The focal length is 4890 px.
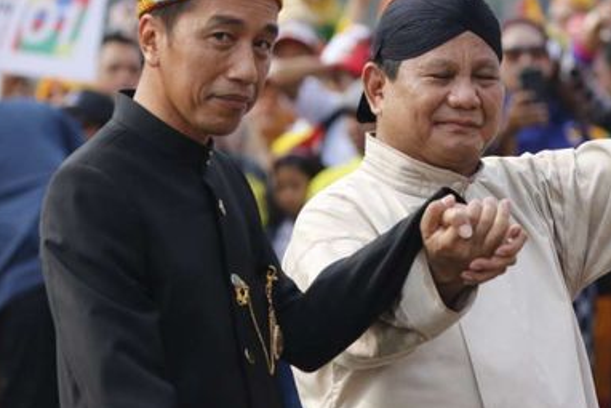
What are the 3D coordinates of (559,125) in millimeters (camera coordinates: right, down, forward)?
(1021, -316, 19683)

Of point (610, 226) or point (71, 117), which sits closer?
point (610, 226)

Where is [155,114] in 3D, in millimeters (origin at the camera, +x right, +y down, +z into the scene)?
(-251, -150, 8220)

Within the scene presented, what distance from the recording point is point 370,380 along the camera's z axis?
8.91 meters

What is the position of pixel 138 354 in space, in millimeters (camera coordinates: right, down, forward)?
(-263, 236, 7686)

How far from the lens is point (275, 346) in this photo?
8388mm

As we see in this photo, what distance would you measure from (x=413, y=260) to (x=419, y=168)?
101 centimetres

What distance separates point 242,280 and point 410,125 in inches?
37.9

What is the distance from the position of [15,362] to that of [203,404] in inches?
425

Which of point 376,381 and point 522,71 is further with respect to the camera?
point 522,71

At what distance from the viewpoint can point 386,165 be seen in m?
9.26

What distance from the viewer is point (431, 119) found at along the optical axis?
9.06 m

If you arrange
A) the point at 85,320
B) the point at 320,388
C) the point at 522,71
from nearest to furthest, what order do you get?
the point at 85,320
the point at 320,388
the point at 522,71

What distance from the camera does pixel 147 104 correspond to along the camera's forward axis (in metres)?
8.27

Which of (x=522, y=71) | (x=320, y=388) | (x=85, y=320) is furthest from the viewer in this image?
(x=522, y=71)

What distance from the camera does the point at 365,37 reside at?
78.6 feet

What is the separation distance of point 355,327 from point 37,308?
33.5 ft

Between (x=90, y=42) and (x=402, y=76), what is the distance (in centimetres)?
1451

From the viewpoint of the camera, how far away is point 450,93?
9.00 metres

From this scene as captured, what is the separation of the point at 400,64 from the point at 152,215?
123 cm

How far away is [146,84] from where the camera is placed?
328 inches

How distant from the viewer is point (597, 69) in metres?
22.6

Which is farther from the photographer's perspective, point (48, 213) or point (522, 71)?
point (522, 71)
